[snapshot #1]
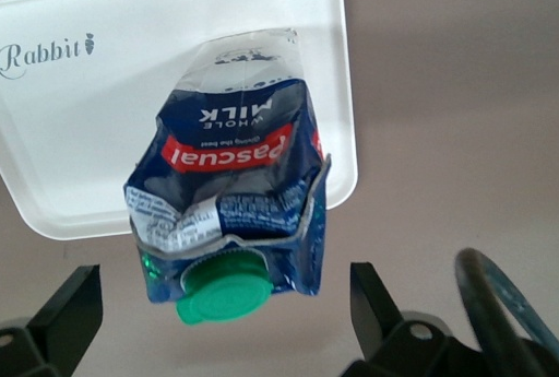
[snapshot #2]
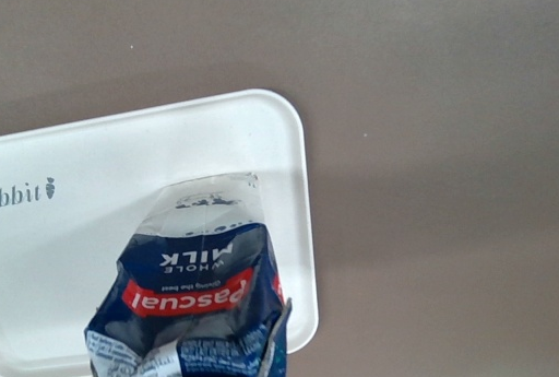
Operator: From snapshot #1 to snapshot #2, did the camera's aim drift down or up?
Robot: up
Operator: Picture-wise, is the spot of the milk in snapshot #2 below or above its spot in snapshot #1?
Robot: below
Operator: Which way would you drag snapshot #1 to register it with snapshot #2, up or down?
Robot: down
